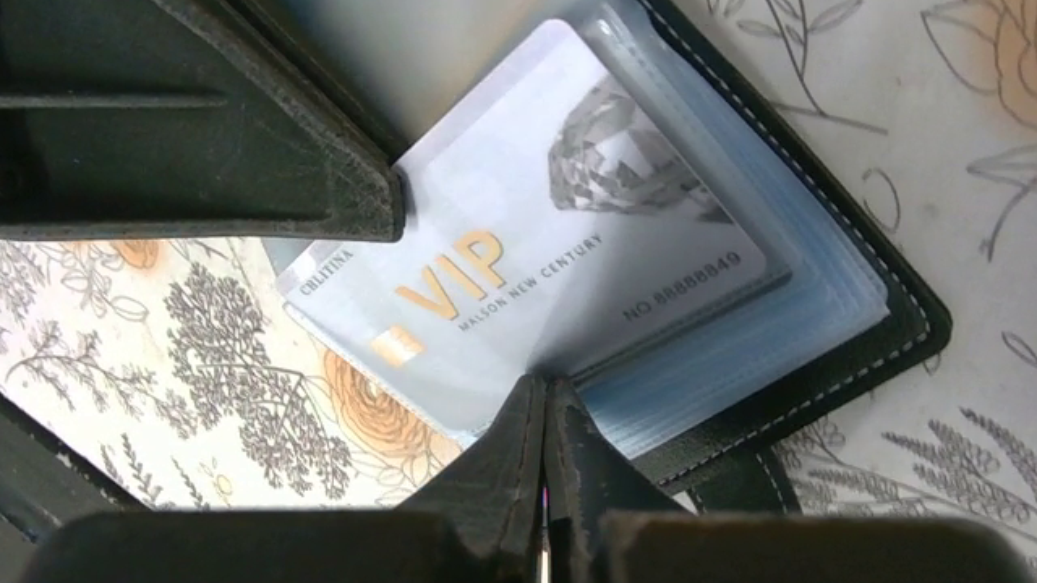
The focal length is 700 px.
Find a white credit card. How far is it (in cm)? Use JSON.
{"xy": [571, 251], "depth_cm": 13.8}
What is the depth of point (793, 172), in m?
0.122
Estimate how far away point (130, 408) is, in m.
0.256
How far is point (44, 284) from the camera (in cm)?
26.1
